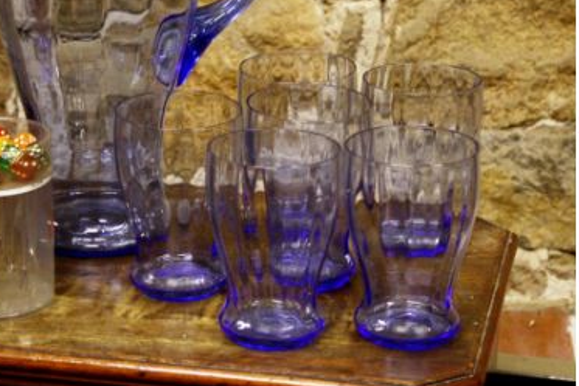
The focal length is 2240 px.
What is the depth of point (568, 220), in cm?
147.0
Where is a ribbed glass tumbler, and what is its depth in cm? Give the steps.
Pixel: (410, 230)
Endpoints: (407, 349), (413, 126)
Span in the image = √((413 − 407)² + (349 − 126)²) = 223 px
True span ≈ 11.8 cm
Distance from the camera = focal length × true span ÷ span in the image = 2240 × 11.8 ÷ 223 = 118.5 cm
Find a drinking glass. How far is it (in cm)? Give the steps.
Pixel: (272, 231)
Endpoints: (270, 349), (273, 130)
Span in the image = √((273 − 270)² + (349 − 130)²) = 219 px
True span ≈ 11.6 cm
Distance from the camera = focal length × true span ÷ span in the image = 2240 × 11.6 ÷ 219 = 118.6 cm
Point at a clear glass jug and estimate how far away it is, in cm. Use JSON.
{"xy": [103, 11], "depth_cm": 124.0}
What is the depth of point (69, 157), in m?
1.281
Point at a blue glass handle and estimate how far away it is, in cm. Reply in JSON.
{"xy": [230, 2], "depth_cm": 129.0}
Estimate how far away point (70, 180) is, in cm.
129.2
